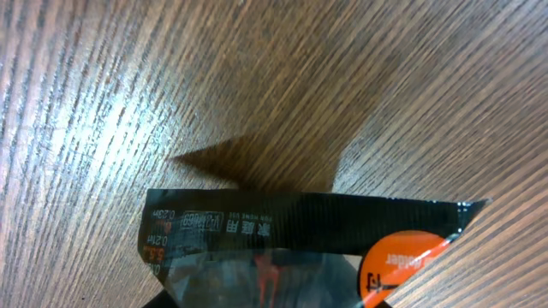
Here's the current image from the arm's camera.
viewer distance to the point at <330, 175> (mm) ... 85
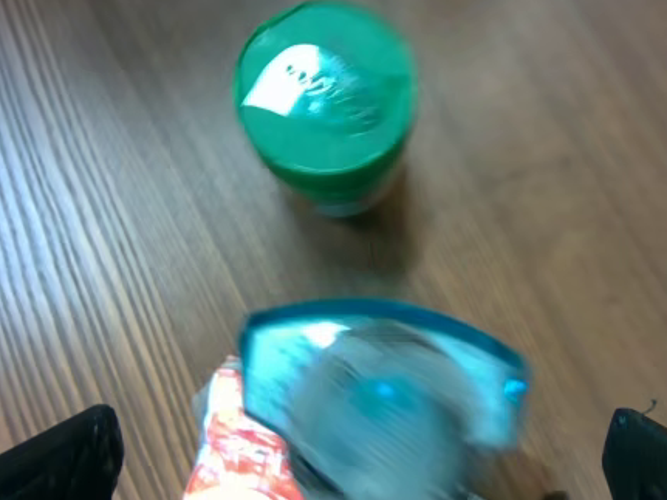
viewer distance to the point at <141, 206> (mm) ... 263
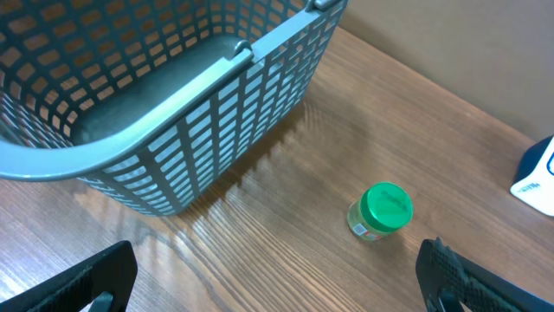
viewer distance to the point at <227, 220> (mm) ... 428
